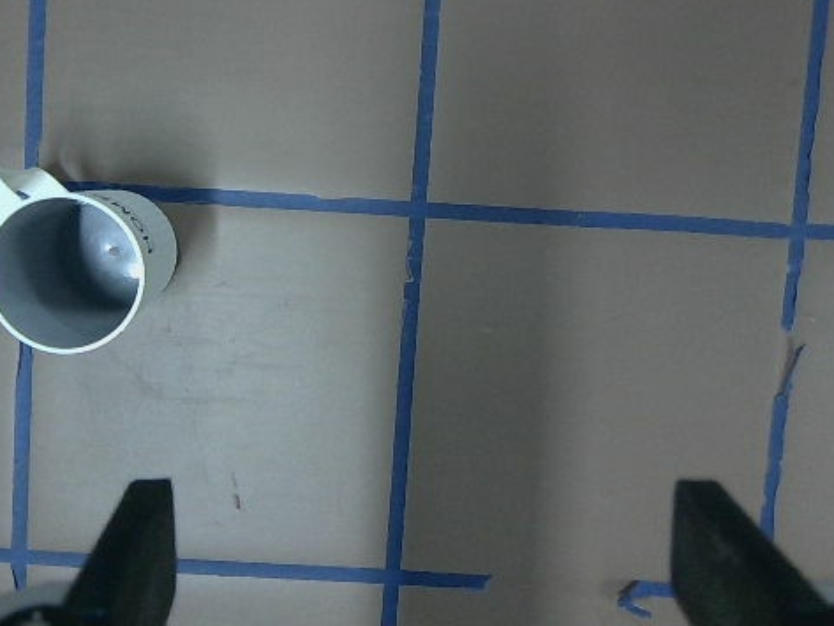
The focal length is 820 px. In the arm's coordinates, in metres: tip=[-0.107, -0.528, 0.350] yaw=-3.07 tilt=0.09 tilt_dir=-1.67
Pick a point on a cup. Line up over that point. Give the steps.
Cup: pixel (73, 263)
Spot straight below the gripper: (369, 285)
Offset right in the image ≈ -0.187 m
Offset up in the image ≈ 0.016 m
Image right, in the arm's axes = (cos(yaw), sin(yaw)) = (cos(-3.07), sin(-3.07)) = (-0.997, -0.072)
Image up, in the arm's axes = (-sin(yaw), cos(yaw)) = (0.072, -0.997)
Move = offset right × image right + offset up × image up = -0.187 × (-0.997, -0.072) + 0.016 × (0.072, -0.997) = (0.188, -0.002) m
Goal = tip + move = (-0.107, -0.528) + (0.188, -0.002) = (0.081, -0.530) m
Distance to move = √(0.188² + (-0.002)²) = 0.188 m
Lined up before moving (within 0.02 m)? 0.188 ≥ 0.02, so no
